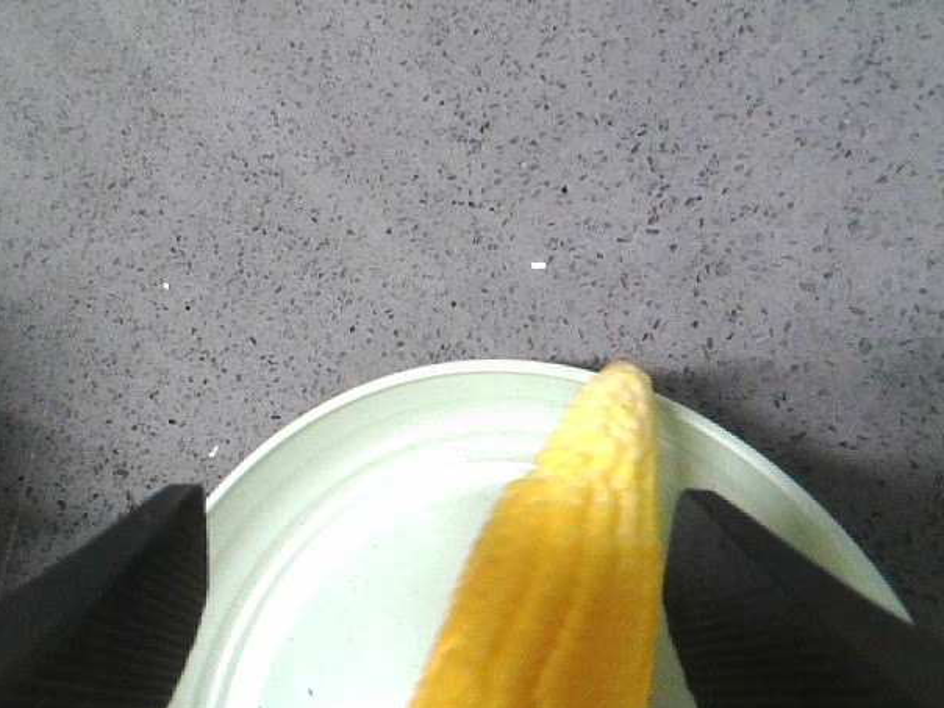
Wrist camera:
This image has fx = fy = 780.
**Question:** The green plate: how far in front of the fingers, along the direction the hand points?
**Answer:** approx. 86 millimeters

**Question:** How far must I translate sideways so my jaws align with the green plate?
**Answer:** left by 27 millimeters

